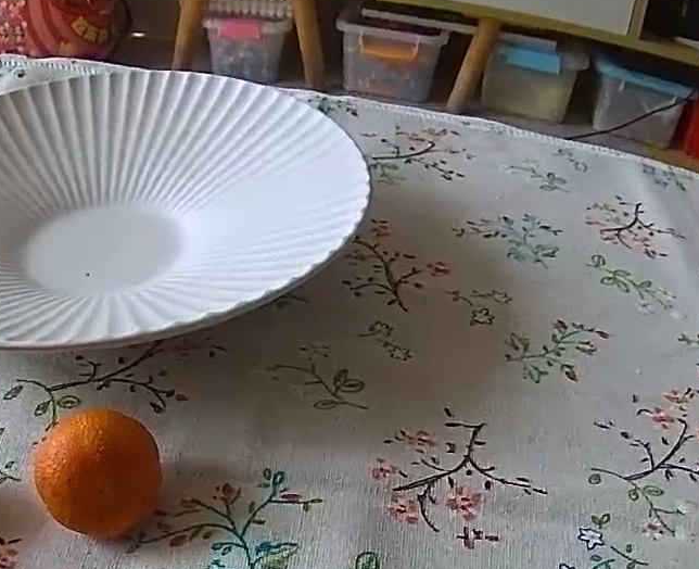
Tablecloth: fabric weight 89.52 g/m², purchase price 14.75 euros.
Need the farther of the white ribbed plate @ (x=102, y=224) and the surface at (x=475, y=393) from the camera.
the white ribbed plate @ (x=102, y=224)

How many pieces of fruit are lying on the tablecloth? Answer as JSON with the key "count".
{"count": 1}

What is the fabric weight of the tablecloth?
89.52 g/m²

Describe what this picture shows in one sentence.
A white ribbed plate and an orange sit on a table covered with a floral cloth, with plastic storage bins in the background.

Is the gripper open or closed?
Can't tell, no gripper in view

